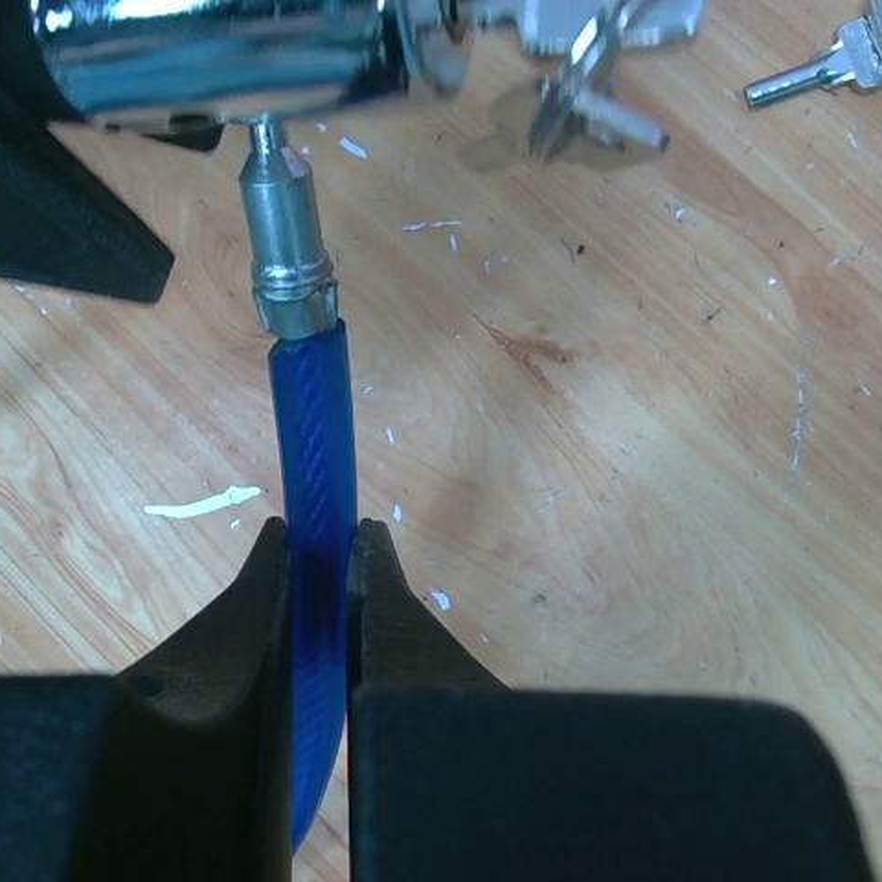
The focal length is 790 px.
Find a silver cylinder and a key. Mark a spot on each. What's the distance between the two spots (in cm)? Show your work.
Silver cylinder: pixel (164, 65), depth ≈ 7.9 cm
Key: pixel (851, 63), depth ≈ 19.7 cm
Offset in the image plane ≈ 15.3 cm
Depth offset = 19.7 - 7.9 = 11.8 cm
Total distance = sqrt(offset in the image plane^2 + depth offset^2) = sqrt(15.3^2 + 11.8^2) = 19.3 cm
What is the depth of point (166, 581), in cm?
22.5
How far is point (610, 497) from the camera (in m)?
0.21
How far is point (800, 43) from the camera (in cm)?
20.1
